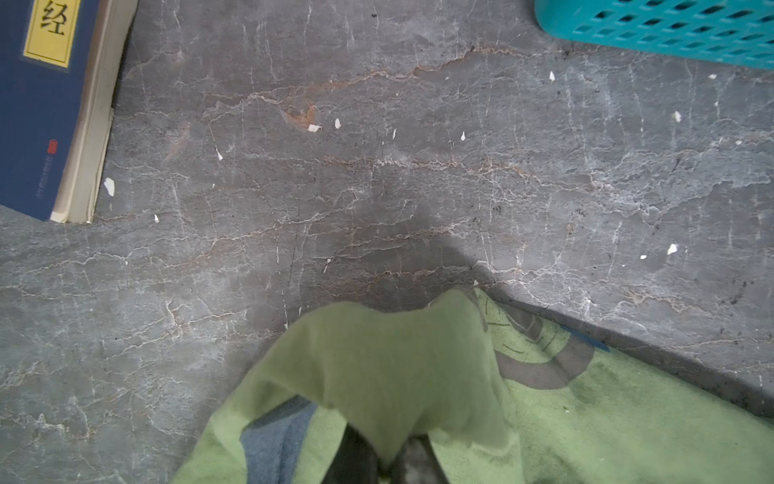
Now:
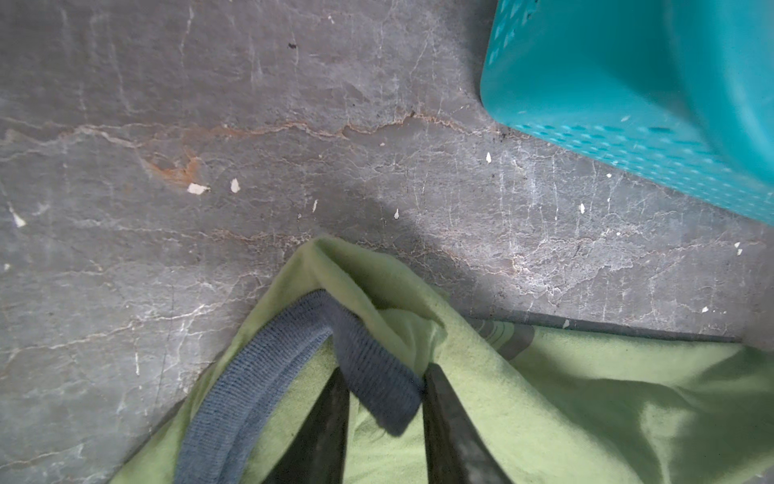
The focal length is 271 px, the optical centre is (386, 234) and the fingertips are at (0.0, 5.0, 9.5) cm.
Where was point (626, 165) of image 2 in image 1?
[734, 60]
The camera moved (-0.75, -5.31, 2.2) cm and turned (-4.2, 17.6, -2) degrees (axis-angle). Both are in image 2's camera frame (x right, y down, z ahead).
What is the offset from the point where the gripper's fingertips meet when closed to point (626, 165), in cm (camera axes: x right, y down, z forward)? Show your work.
Same point in image 1: (734, 60)
Lens distortion: small
Corrected for the turn = (734, 60) rotated by (4.2, -17.6, 2) degrees = (585, 90)
Parallax in y = 90 - 165 = -75 px
Pixels from centre = 90 - 234 = -144 px
Depth = (focal length * move down - pixels from centre * move ahead) / parallax = (271 * (-5.31) - (-144) * 2.2) / (-75) = (-1439.01 - (-316.8)) / (-75) = -1122.21 / (-75) = 15.0 cm
Right of the camera ≈ 13.3 cm
Down from the camera ≈ -3.5 cm
Offset = (right, down, depth) - fingertips = (13.3, -3.5, 15.0) - (0.0, 5.0, 9.5) = (13.3, -8.5, 5.5) cm
If I closed now, would that point be between the fingertips? no
